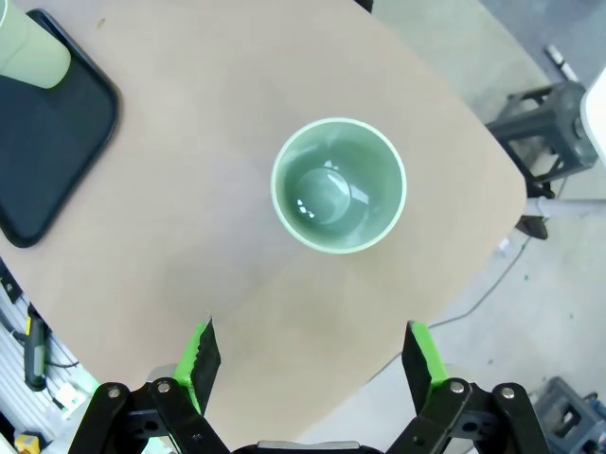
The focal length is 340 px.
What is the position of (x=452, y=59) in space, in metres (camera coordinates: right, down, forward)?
(0.621, -0.740, 1.215)

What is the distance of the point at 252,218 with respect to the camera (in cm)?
37.3

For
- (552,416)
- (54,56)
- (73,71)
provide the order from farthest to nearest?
(552,416), (73,71), (54,56)

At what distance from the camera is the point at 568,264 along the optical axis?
132.1 cm

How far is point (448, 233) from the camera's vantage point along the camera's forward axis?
14.92 inches

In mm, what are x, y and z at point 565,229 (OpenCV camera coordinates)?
(1251, -31, 1306)

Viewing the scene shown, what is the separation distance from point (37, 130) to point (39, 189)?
3.30 inches

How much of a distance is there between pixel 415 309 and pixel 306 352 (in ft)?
0.451

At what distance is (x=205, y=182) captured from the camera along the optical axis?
0.369 meters

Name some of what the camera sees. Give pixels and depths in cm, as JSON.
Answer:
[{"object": "tray", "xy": [48, 142], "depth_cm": 35.7}]

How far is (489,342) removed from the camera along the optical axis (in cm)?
133.9

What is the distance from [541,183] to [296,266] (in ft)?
4.072

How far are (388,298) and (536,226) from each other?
109.2cm

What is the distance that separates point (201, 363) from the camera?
4.85 inches

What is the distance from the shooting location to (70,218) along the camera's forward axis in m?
0.369

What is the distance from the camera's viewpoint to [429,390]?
0.327 feet

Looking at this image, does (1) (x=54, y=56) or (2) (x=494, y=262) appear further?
(2) (x=494, y=262)
